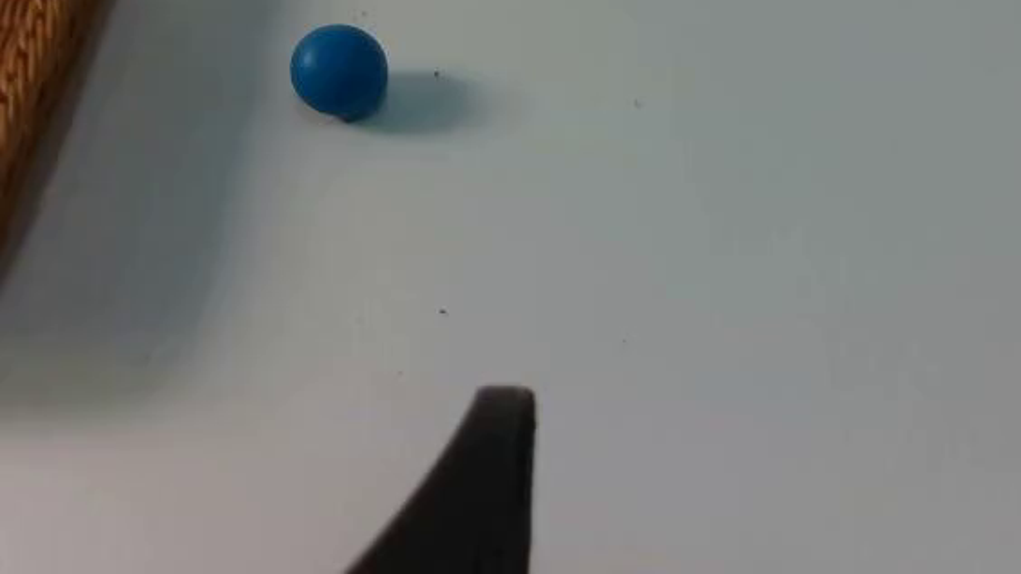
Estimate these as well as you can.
* **width across the blue ball at x=339, y=62:** 4.1 centimetres
* **the blue ball at x=339, y=62 observed depth:** 48.9 centimetres
